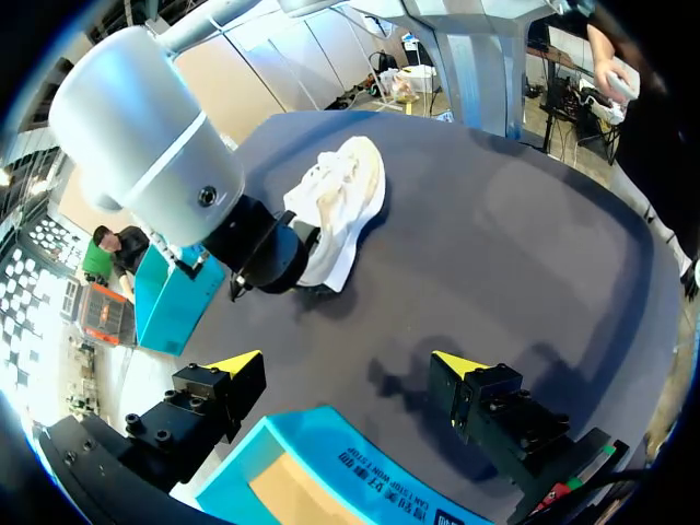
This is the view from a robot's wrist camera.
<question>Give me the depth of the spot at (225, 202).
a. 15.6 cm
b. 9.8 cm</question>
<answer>a</answer>
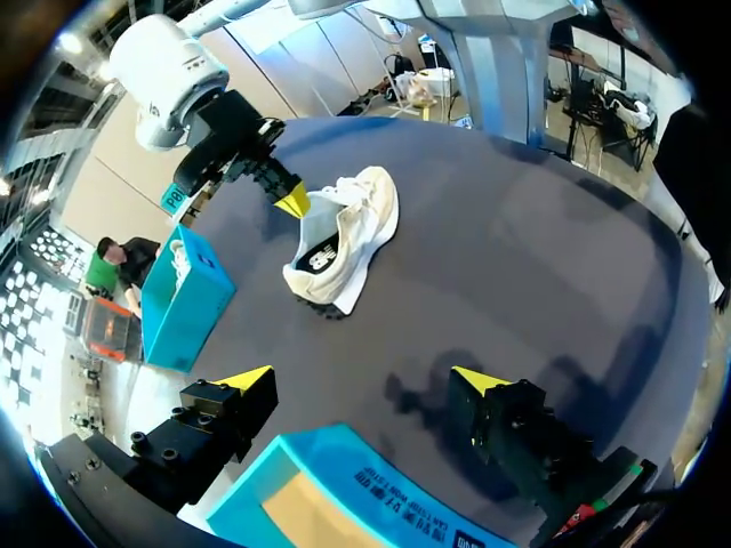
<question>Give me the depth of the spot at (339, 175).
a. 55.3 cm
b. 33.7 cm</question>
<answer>a</answer>
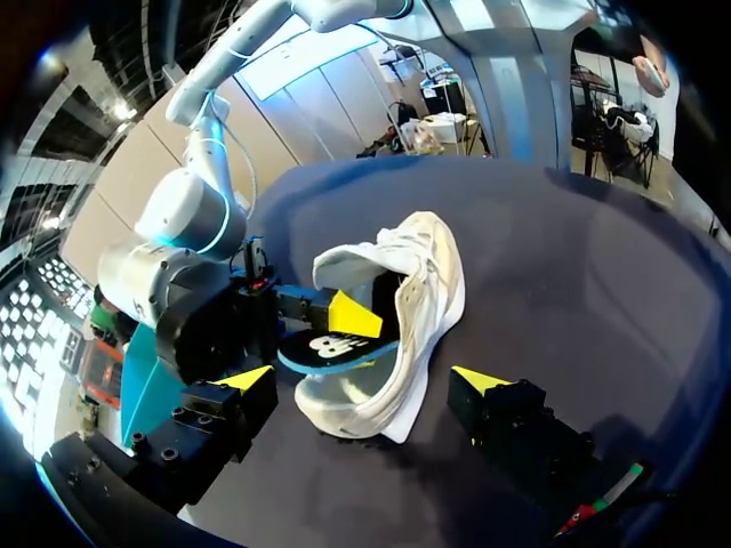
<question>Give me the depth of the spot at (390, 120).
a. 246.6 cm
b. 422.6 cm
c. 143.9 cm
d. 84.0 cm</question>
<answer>a</answer>
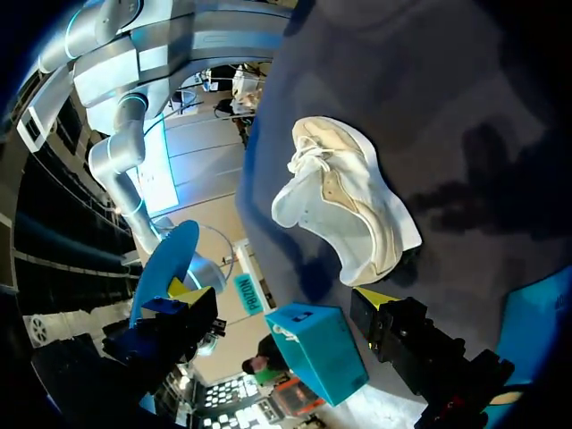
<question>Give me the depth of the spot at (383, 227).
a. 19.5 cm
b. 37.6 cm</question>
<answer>a</answer>
